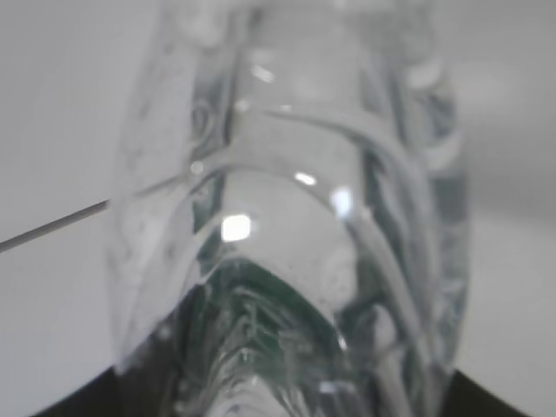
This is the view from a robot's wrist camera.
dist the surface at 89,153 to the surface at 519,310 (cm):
34.0
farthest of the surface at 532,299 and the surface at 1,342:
surface at 1,342
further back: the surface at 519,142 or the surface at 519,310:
surface at 519,310
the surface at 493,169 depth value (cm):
25.6
